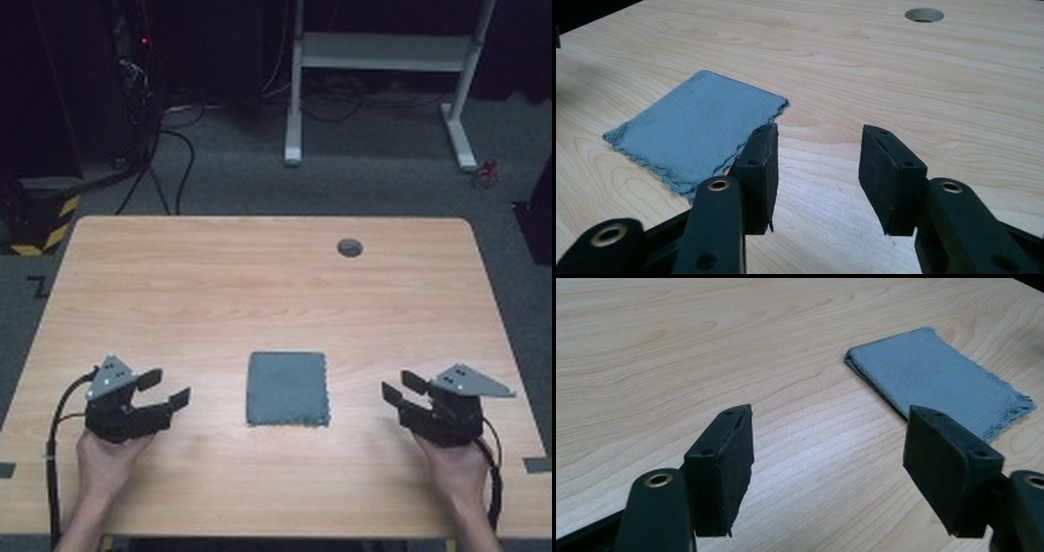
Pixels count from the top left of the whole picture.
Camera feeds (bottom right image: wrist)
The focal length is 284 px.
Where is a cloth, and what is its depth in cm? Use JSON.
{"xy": [940, 381], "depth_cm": 23.7}
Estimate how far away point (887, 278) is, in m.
0.383
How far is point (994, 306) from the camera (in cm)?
38.3
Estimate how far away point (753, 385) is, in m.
0.202
